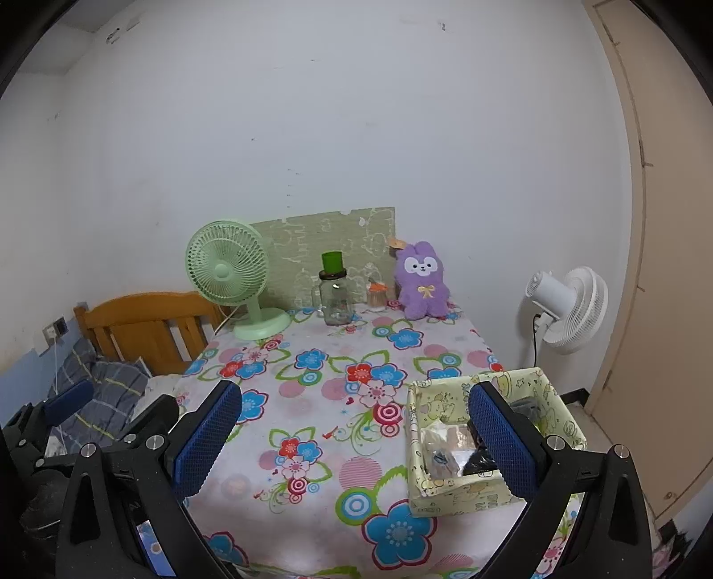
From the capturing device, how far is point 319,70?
1.857ft

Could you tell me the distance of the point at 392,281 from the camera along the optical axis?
821mm

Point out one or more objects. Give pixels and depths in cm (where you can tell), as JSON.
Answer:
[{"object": "glass jar", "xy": [335, 299]}, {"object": "green desk fan", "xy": [230, 285], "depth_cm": 58.7}, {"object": "table", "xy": [312, 526], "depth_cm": 24.4}, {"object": "purple plush rabbit", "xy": [422, 282], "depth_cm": 69.0}, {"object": "small cup", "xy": [377, 297], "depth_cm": 75.3}, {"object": "yellow patterned box", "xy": [450, 495], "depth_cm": 20.3}]

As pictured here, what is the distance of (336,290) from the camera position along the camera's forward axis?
0.685m

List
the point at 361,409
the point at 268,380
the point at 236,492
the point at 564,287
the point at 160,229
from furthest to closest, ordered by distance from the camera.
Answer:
the point at 160,229 > the point at 564,287 > the point at 268,380 > the point at 361,409 > the point at 236,492

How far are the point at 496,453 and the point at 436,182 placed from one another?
2.508ft

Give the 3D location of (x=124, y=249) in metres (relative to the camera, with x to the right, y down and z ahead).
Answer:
(-0.878, -0.213, 0.757)

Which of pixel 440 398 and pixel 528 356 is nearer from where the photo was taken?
pixel 440 398

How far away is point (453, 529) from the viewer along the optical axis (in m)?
0.217

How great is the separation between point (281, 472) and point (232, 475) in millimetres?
76

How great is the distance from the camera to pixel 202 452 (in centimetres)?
7.1

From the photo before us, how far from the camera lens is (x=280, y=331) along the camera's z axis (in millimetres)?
720

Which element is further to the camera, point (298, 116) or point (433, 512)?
point (298, 116)

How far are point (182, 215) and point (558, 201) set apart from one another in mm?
1252

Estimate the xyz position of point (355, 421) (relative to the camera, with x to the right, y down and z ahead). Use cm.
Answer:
(0.2, 18.4, 40.8)

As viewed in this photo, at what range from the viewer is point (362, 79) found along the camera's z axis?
1.906ft

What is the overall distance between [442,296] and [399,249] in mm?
183

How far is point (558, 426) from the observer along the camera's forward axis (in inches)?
9.33
